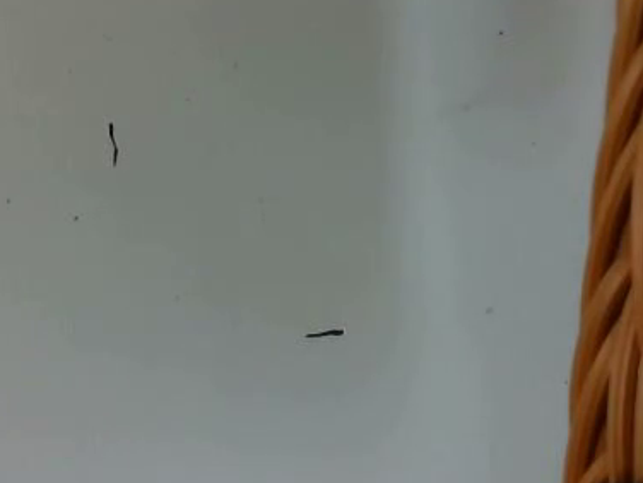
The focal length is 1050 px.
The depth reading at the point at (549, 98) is 40.3 cm.
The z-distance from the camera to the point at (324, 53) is 36.5 cm.
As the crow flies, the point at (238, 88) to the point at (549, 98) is 12.4 cm.
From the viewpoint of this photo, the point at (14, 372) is 33.4 cm away.
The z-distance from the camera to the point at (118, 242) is 34.4 cm.
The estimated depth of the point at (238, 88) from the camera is 35.5 cm.
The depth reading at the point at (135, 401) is 35.1 cm.
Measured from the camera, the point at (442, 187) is 38.8 cm away.
